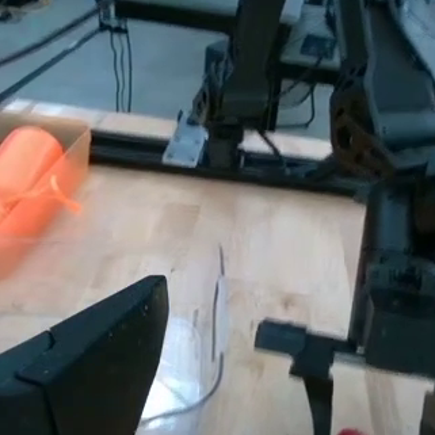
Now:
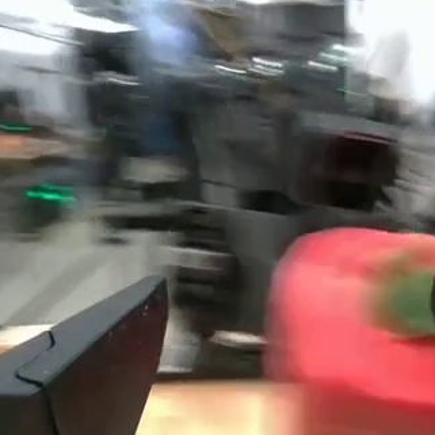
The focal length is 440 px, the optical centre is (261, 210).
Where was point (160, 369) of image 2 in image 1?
[171, 160]
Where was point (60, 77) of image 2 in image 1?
out of view
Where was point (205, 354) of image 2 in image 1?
[214, 154]
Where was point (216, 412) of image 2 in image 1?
[225, 206]
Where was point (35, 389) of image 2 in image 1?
on the gripper
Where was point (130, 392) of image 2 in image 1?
on the gripper
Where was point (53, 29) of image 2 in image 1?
out of view
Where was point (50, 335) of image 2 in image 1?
on the gripper
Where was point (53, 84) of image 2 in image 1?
out of view
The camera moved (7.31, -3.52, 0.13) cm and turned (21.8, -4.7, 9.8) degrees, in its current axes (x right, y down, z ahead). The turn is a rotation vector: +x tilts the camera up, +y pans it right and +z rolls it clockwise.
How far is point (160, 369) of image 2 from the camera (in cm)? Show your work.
Match in image 1: (171, 160)
Lens distortion: small
With the camera's turn undone = (171, 160) rotated by (-21.8, 4.7, -9.8) degrees = (213, 343)
Parallax in x = 213 - 160 = 53 px
Pixels from centre = 213 - 261 = -48 px
Depth = (focal length * move right - pixels from centre * move ahead) / parallax = (440 * 7.31 - (-48) * 0.13) / 53 = (3216.4 - (-6.24)) / 53 = 3222.64 / 53 = 60.8 cm
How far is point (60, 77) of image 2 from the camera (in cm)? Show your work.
Match in image 1: out of view, so can't triangulate
Estimated depth: about 490.9 cm
